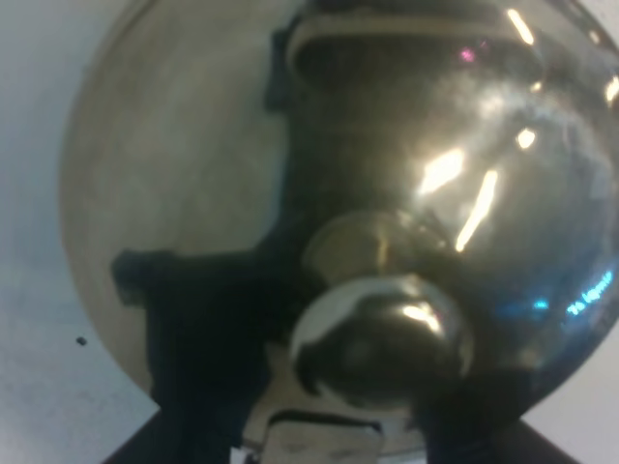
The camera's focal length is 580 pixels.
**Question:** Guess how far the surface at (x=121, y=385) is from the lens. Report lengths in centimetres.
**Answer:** 20.7 cm

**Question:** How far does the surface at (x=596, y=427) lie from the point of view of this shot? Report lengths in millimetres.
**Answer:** 223 mm

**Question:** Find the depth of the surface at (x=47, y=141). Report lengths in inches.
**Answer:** 6.8 in

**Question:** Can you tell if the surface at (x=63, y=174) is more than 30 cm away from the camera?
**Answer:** no

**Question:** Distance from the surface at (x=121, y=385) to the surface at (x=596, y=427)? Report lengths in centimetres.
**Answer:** 17.6 cm

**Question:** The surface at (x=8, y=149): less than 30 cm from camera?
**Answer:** yes

